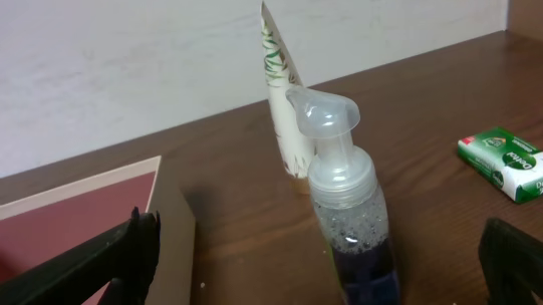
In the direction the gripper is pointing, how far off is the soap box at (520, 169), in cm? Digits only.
18.4

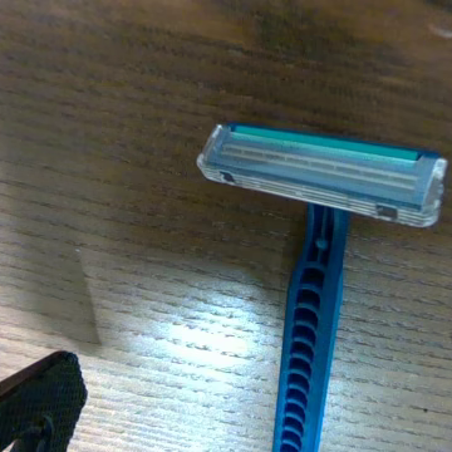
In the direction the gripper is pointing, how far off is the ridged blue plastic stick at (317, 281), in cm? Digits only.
0.7

